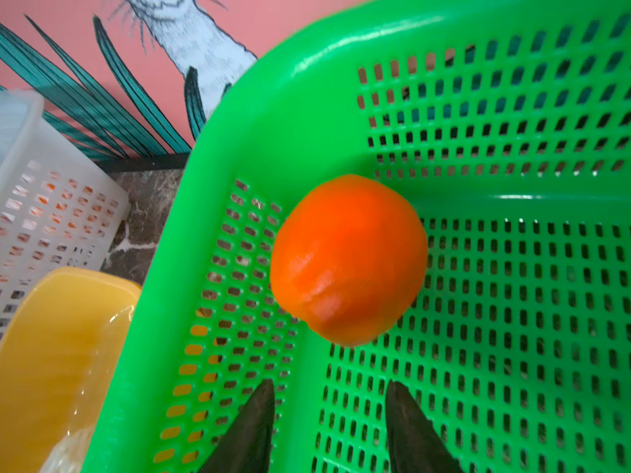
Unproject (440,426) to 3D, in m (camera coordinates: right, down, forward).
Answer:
(0.064, 0.090, 0.129)

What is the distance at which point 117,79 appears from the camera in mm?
253

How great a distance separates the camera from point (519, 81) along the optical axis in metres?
0.107

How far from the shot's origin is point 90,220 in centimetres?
26.6

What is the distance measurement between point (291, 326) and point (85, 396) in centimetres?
22.2

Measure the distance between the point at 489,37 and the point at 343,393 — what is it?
6.75 inches

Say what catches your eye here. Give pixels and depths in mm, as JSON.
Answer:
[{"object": "bare orange", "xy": [349, 261], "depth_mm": 104}]

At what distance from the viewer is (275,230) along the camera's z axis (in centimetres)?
15.0

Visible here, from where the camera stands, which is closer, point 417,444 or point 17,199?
point 417,444

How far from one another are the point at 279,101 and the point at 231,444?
0.418ft

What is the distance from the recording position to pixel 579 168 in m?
0.128

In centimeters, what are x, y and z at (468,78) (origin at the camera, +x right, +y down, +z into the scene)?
(6.4, -6.2, 11.0)

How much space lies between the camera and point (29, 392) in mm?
216

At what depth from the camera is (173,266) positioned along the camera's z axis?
11.2 cm

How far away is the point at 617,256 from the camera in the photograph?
0.126 metres

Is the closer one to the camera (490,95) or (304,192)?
(490,95)

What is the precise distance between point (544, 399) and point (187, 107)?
33.3 centimetres

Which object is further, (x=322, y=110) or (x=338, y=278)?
(x=322, y=110)
